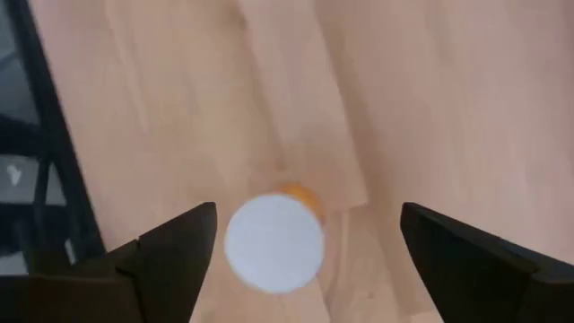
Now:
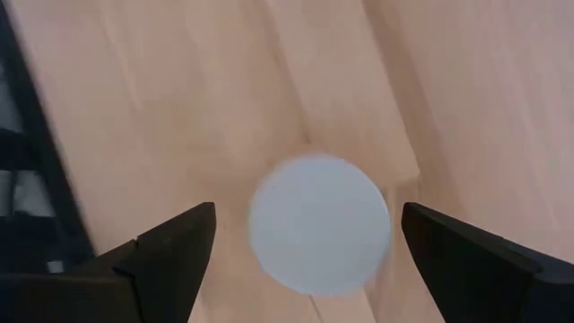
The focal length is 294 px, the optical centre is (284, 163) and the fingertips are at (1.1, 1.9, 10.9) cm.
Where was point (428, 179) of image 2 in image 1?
[374, 207]
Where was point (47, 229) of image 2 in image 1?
[62, 217]
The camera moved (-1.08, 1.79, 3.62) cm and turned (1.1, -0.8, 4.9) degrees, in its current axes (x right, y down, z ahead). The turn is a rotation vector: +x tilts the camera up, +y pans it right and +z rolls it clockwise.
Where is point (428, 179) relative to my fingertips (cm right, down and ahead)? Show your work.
In image 1: (374, 207)
Lens distortion: small
With the camera's turn undone = (374, 207) rotated by (-1.1, 0.8, -4.9) degrees = (382, 205)
Parallax in x = 382 − 428 = -46 px
Pixels from centre = 382 − 284 = 98 px
Depth = (focal length × move right − pixels from centre × move ahead) ÷ parallax = (294 × (-1.08) − 98 × 3.62) ÷ (-46) = (-317.52 − 354.76) ÷ (-46) = -672.28 ÷ (-46) = 14.6 cm
Right of the camera = (x − centre x) × depth ÷ focal length = (428 − 284) × 14.6 ÷ 294 = 7.2 cm
Down from the camera = (y − centre y) × depth ÷ focal length = (179 − 163) × 14.6 ÷ 294 = 0.8 cm
Offset = (right, down, depth) − fingertips = (7.2, 0.8, 14.6) − (1.1, 1.9, 10.9) = (6.1, -1.1, 3.7) cm
Between the fingers? no
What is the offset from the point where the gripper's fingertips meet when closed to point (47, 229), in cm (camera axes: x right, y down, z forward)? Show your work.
In image 1: (62, 217)
Lens distortion: small
With the camera's turn undone = (62, 217) rotated by (-1.1, 0.8, -4.9) degrees = (73, 241)
Parallax in x = 73 − 47 = 26 px
Pixels from centre = 73 − 284 = -211 px
Depth = (focal length × move right − pixels from centre × move ahead) ÷ parallax = (294 × (-1.08) − (-211) × 3.62) ÷ 26 = (-317.52 − (-763.82)) ÷ 26 = 446.3 ÷ 26 = 17.2 cm
Right of the camera ≈ -14.1 cm
Down from the camera ≈ 3.9 cm
Offset = (right, down, depth) − fingertips = (-14.1, 3.9, 17.2) − (1.1, 1.9, 10.9) = (-15.2, 2.0, 6.3) cm
Between the fingers? no
